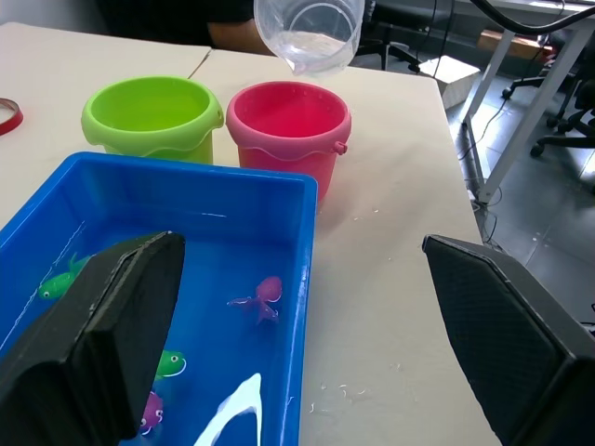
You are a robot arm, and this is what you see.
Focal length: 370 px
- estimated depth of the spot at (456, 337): 0.08 m.
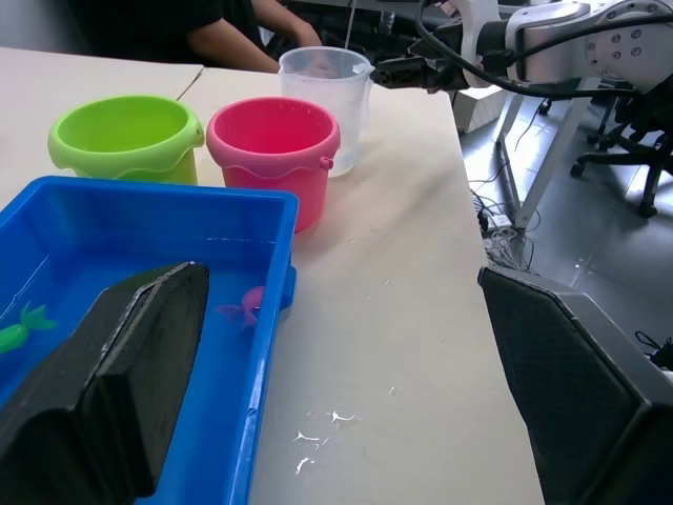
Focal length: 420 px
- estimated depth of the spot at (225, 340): 0.28 m.
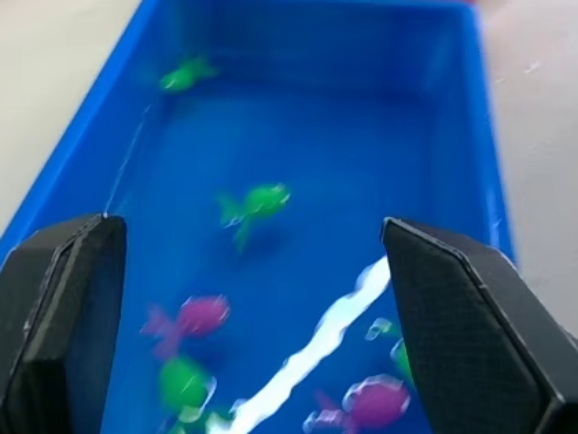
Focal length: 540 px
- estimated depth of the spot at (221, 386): 0.22 m.
